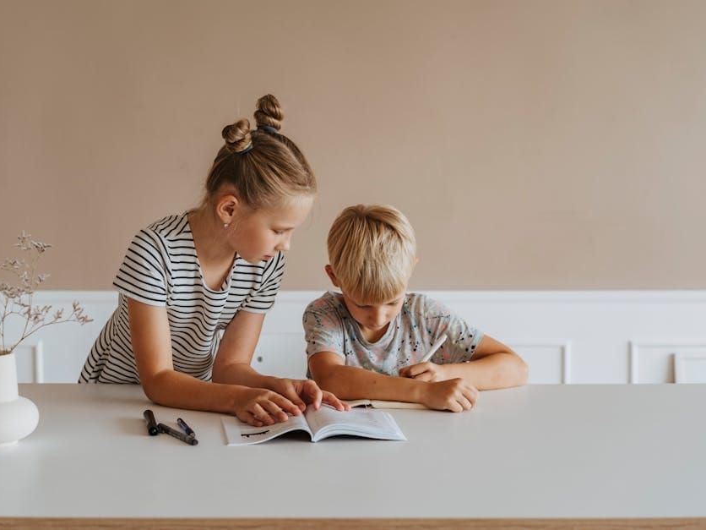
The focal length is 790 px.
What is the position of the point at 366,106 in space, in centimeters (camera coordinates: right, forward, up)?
(5, 283, 57)

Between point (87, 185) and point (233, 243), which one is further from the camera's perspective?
point (87, 185)

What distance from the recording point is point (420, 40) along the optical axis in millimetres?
2806

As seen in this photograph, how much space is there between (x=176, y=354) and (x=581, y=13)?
1923mm

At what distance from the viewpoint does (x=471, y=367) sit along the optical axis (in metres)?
1.66

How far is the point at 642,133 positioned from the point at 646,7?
44cm

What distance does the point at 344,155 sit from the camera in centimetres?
283

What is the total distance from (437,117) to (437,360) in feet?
3.87

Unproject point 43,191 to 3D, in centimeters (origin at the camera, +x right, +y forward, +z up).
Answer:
(-110, 284, 26)

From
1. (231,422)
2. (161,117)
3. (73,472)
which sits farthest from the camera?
(161,117)

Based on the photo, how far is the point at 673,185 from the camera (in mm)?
2878

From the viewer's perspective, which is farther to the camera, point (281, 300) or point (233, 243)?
point (281, 300)

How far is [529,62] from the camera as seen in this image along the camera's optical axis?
2.82m

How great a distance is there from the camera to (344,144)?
9.30ft

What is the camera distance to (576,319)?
2883 millimetres

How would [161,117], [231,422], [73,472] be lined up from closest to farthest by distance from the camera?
[73,472], [231,422], [161,117]

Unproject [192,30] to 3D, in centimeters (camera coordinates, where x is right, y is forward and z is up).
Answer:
(-57, 279, 82)

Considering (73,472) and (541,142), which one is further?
(541,142)

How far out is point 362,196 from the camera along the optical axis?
2853 millimetres

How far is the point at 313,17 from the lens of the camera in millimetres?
2794

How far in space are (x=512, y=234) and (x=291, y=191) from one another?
1494mm

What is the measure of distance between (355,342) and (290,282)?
43.0 inches

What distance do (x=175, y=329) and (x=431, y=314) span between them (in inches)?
23.1
